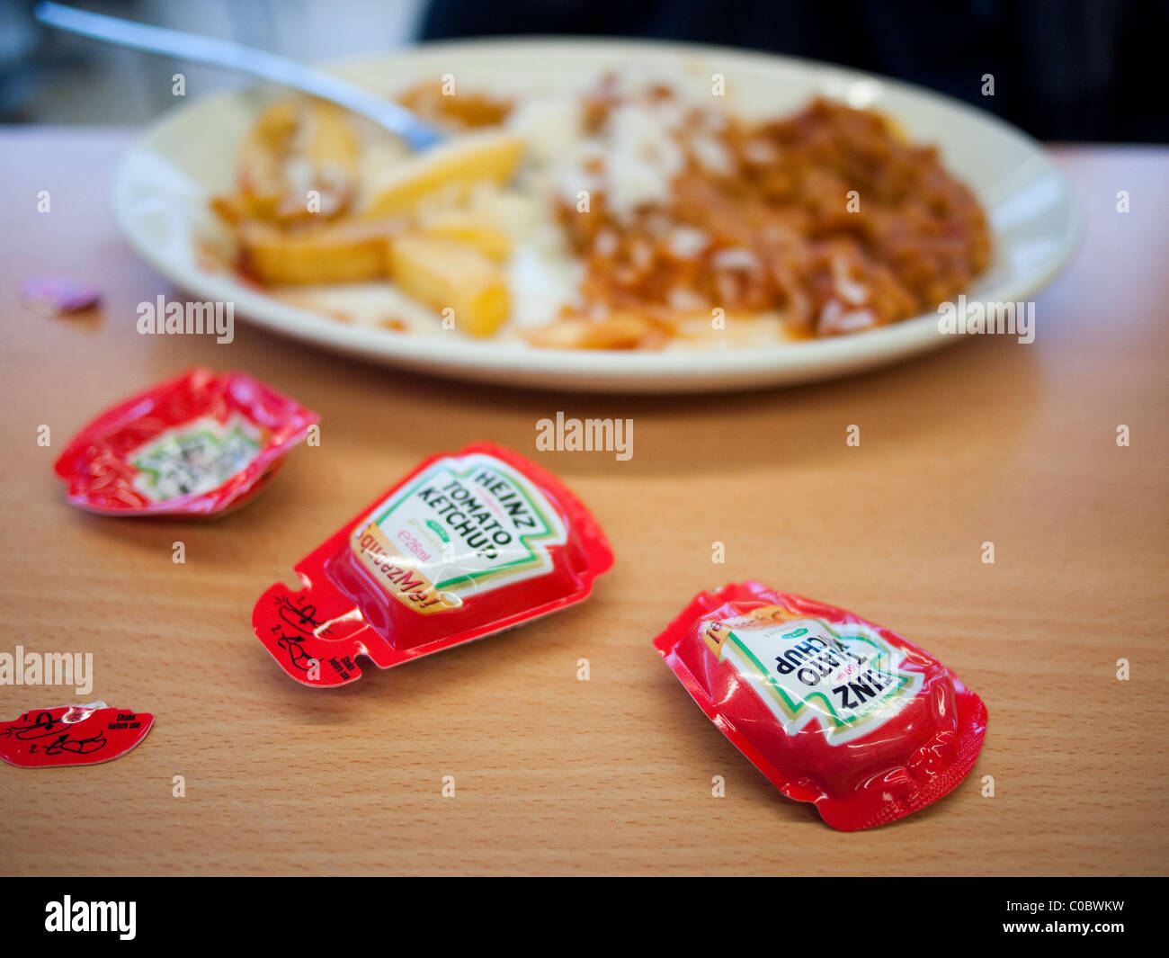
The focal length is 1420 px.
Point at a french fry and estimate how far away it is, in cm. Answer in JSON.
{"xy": [444, 172], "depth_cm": 43.7}
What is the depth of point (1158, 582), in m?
0.310
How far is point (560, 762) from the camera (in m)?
0.272
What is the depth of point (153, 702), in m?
0.279
